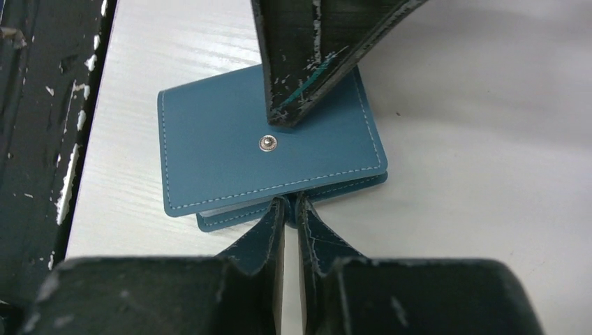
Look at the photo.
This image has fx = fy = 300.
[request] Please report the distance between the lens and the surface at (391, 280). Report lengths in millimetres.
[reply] 32 mm
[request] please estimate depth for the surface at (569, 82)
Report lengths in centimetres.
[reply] 16.6 cm
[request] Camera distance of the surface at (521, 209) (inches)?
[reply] 6.6 in
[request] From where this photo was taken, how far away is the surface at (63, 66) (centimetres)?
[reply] 17.4 cm
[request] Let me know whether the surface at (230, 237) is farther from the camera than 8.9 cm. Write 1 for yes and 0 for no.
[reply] 1
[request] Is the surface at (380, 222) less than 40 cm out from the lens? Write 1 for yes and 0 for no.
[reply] 1
